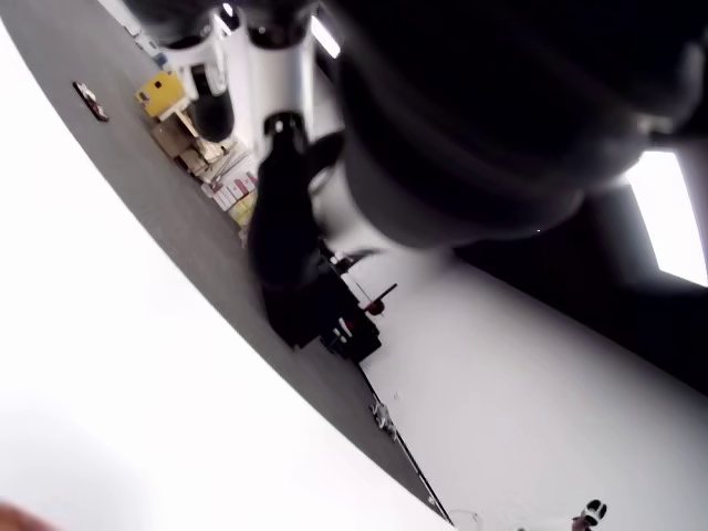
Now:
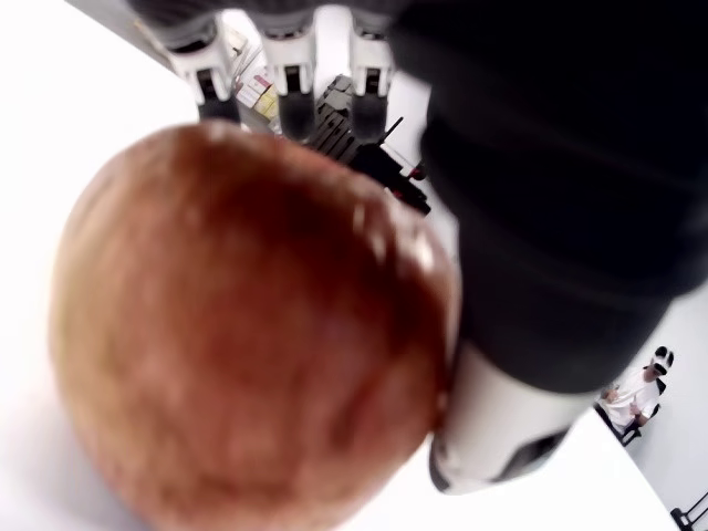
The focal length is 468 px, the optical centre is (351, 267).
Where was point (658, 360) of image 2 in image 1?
[590, 512]
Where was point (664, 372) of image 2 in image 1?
[594, 523]
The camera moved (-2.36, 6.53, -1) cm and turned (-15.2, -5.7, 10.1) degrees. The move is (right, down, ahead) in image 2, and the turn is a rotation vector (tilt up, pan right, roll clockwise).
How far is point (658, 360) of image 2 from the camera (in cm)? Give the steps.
Same point in image 1: (590, 512)
Lens distortion: too large to triangulate
Estimated depth ≈ 290.3 cm
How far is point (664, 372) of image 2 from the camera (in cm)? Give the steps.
Same point in image 1: (594, 523)
Lens distortion: too large to triangulate
Estimated depth ≈ 287.4 cm
